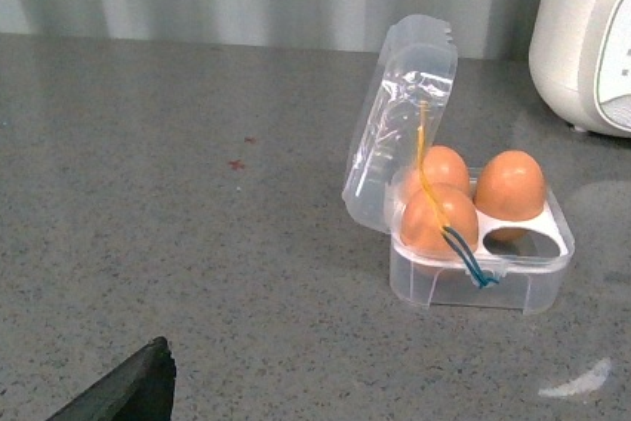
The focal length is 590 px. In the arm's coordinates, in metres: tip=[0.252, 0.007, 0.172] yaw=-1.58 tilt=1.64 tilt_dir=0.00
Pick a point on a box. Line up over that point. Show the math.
Box: at (482, 273)
Where the gripper would land: below the picture
Error right in the picture ≈ 0.054 m
Error up in the picture ≈ 0.181 m
Picture right, in the arm's axes = (cos(yaw), sin(yaw)) = (cos(-1.58), sin(-1.58)) = (-0.009, -1.000)
Picture up, in the arm's axes = (-sin(yaw), cos(yaw)) = (1.000, -0.009)
Move = error right × picture right + error up × picture up = 0.054 × (-0.009, -1.000) + 0.181 × (1.000, -0.009) = (0.181, -0.056) m
Target = tip + move = (0.252, 0.007) + (0.181, -0.056) = (0.433, -0.049) m
Distance to move = √(0.181² + (-0.056)²) = 0.189 m
Lined up already (within 0.02 m)? 0.189 ≥ 0.02, so no
